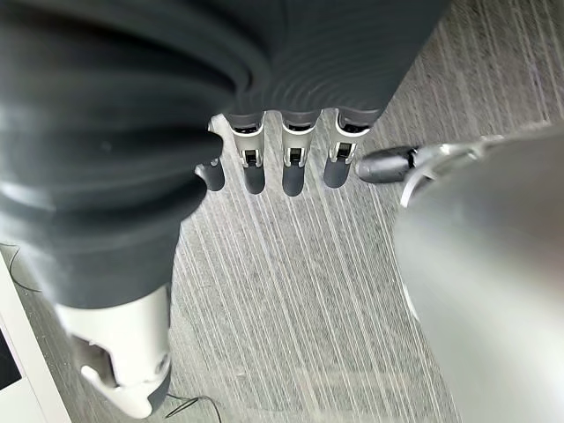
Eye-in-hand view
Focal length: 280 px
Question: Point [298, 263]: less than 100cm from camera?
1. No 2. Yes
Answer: 2

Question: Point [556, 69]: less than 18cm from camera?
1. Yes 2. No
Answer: 2

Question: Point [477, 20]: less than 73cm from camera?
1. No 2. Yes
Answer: 2

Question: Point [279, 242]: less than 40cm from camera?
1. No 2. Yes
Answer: 1

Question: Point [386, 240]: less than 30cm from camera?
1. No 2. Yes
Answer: 1

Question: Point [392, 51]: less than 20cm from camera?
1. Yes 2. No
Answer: 1

